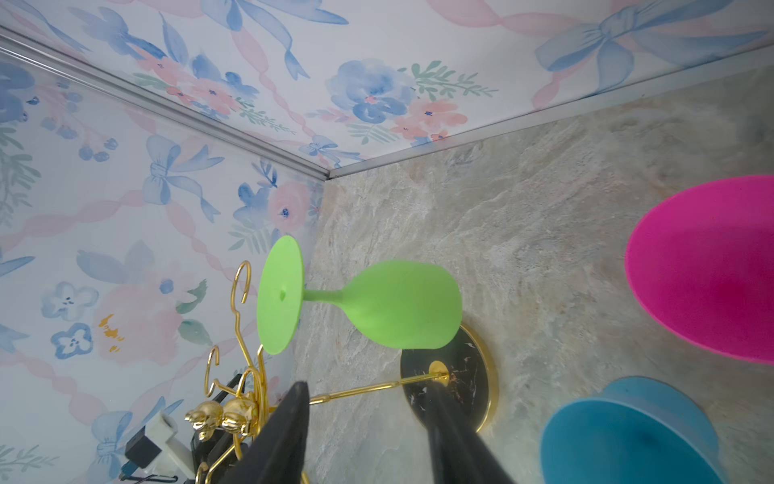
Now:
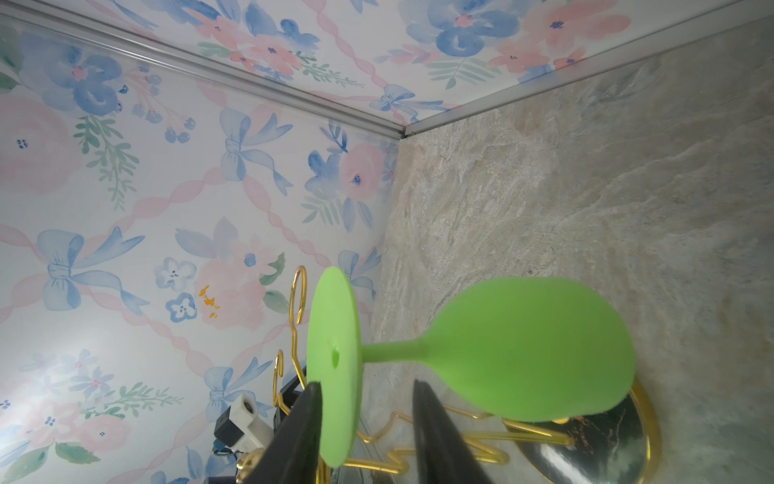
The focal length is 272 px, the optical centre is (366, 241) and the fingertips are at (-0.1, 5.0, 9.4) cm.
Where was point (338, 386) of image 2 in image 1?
[285, 309]
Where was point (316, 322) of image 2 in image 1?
[266, 281]
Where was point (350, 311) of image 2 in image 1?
[298, 263]
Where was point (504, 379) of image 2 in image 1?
[387, 312]
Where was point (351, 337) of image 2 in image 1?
[297, 280]
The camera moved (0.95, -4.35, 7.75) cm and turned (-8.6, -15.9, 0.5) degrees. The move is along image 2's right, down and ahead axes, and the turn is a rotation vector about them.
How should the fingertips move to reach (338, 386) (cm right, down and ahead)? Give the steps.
In image 1: (285, 309)
Lens distortion: small
Without the rotation = (285, 309) rotated by (8.6, 15.9, -0.5) degrees = (364, 265)
Disparity in y = 265 − 386 = -121 px
Pixels from centre = 265 − 241 = 24 px
Depth = (focal length × move down − pixels from centre × move ahead) / disparity = (272 × (-4.35) − 24 × 7.75) / (-121) = (-1183.2 − 186) / (-121) = -1369.2 / (-121) = 11.3 cm
Right of the camera ≈ -1.1 cm
Down from the camera ≈ 5.6 cm
From the fingertips = (right, down, depth) − fingertips = (-1.1, 5.6, 11.3) − (-0.1, 5.0, 9.4) = (-1.0, 0.6, 1.9) cm
Would the fingertips close on that exact spot? maybe
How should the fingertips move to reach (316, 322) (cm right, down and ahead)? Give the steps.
In image 1: (266, 281)
Lens distortion: small
Without the rotation = (266, 281) rotated by (8.6, 15.9, -0.5) degrees = (346, 239)
Disparity in y = 239 − 322 = -83 px
Pixels from centre = 239 − 241 = -2 px
Depth = (focal length × move down − pixels from centre × move ahead) / disparity = (272 × (-4.35) − (-2) × 7.75) / (-83) = (-1183.2 − (-15.5)) / (-83) = -1167.7 / (-83) = 14.1 cm
Right of the camera ≈ -2.6 cm
Down from the camera ≈ 3.9 cm
From the fingertips = (right, down, depth) − fingertips = (-2.6, 3.9, 14.1) − (-0.1, 5.0, 9.4) = (-2.5, -1.1, 4.7) cm
Would the fingertips close on that exact spot? no
